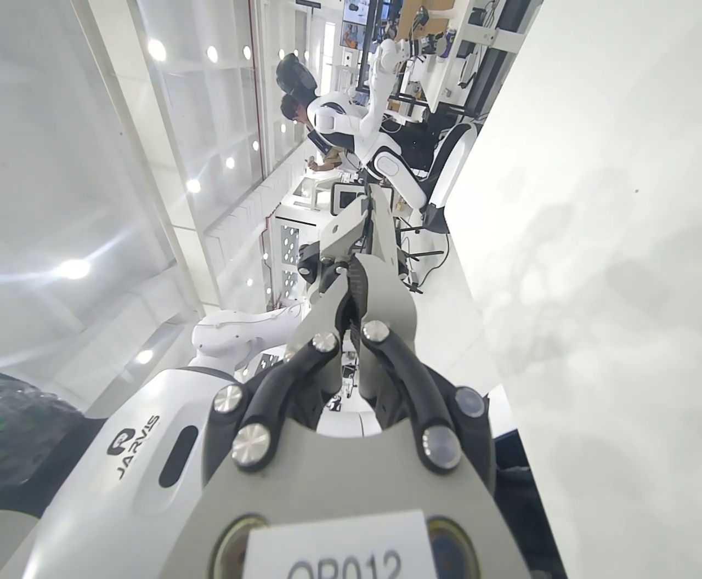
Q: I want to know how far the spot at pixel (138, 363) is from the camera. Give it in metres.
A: 3.839
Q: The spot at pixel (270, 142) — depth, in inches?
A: 200.4
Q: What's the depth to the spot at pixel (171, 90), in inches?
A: 123.5
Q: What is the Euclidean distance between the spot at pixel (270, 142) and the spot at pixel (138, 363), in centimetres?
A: 466.9
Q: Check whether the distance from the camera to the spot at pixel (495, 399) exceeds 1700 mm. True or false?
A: False.
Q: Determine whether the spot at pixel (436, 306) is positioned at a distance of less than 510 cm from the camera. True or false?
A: True.
